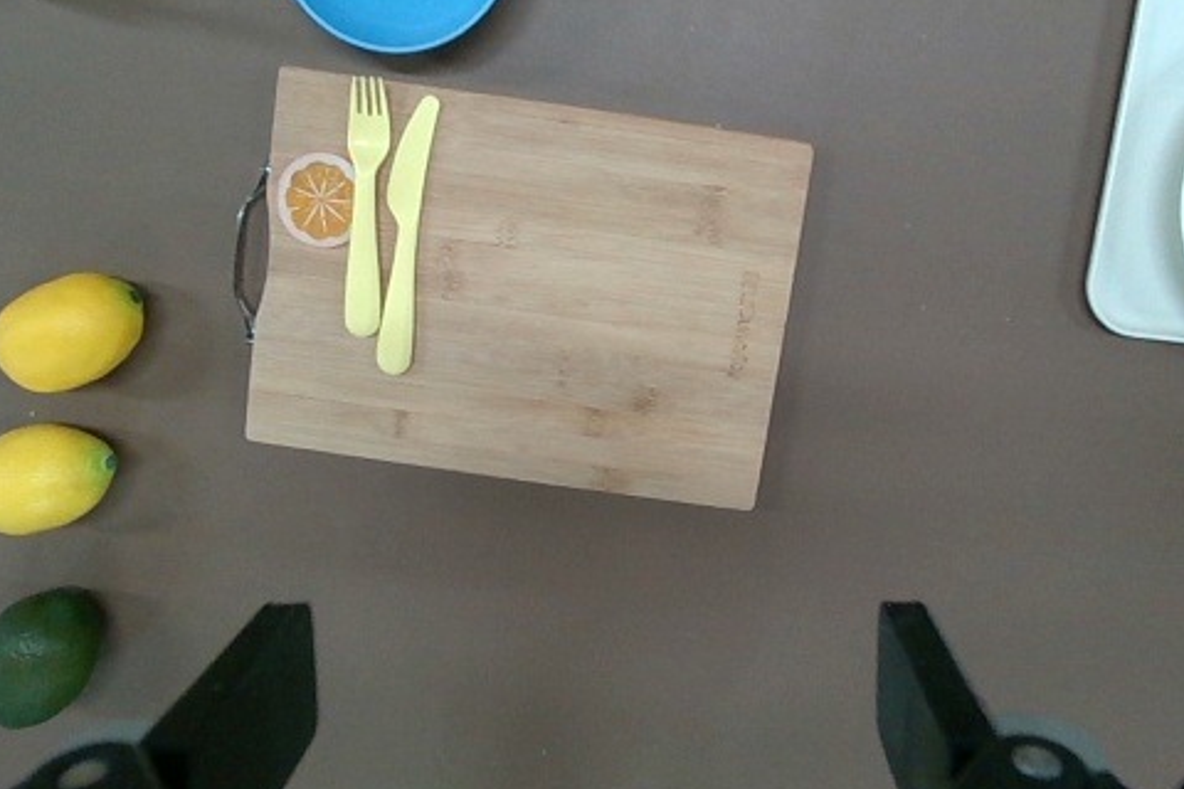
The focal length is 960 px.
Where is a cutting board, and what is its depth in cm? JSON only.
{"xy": [605, 277], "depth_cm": 59.5}
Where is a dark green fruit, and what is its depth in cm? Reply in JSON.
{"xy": [40, 647], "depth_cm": 58.5}
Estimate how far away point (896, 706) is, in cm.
13.6
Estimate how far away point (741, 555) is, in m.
0.633
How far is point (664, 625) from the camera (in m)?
0.638
